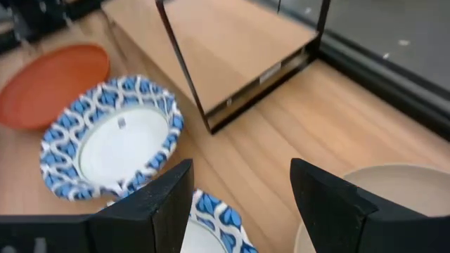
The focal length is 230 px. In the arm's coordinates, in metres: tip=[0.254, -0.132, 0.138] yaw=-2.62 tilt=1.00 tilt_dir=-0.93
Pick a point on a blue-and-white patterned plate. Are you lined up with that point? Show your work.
Blue-and-white patterned plate: pixel (108, 144)
Spot straight below the gripper: (260, 234)
Offset right in the picture: about -0.203 m
Offset up in the picture: about 0.120 m
Picture right, in the arm's axes = (cos(yaw), sin(yaw)) = (cos(-2.62), sin(-2.62)) = (-0.867, -0.498)
Picture up, in the arm's axes = (-sin(yaw), cos(yaw)) = (0.498, -0.867)
Move = offset right * picture right + offset up * picture up = -0.203 * (-0.867, -0.498) + 0.120 * (0.498, -0.867) = (0.236, -0.003) m
Target = tip + move = (0.254, -0.132) + (0.236, -0.003) = (0.490, -0.135) m
Distance to move = sqrt(0.236^2 + (-0.003)^2) = 0.236 m
Lined up (within 0.02 m)? 0.236 >= 0.02, so no
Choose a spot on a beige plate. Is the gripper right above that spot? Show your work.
Beige plate: pixel (415, 185)
Spot straight below the gripper: (260, 234)
Offset right in the picture: about 0.163 m
Offset up in the picture: about 0.041 m
Picture right, in the arm's axes = (cos(yaw), sin(yaw)) = (cos(-2.62), sin(-2.62)) = (-0.867, -0.498)
Picture up, in the arm's axes = (-sin(yaw), cos(yaw)) = (0.498, -0.867)
Move = offset right * picture right + offset up * picture up = 0.163 * (-0.867, -0.498) + 0.041 * (0.498, -0.867) = (-0.121, -0.117) m
Target = tip + move = (0.254, -0.132) + (-0.121, -0.117) = (0.133, -0.249) m
Distance to move = sqrt((-0.121)^2 + (-0.117)^2) = 0.168 m
Lined up (within 0.02 m)? 0.168 >= 0.02, so no
